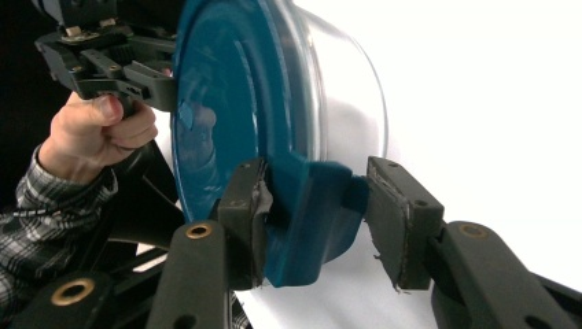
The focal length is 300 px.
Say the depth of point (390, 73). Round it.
19 cm

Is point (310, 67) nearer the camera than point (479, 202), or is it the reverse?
point (310, 67)

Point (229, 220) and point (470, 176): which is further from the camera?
point (470, 176)

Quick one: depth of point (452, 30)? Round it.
17 cm

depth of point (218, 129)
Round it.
15 cm

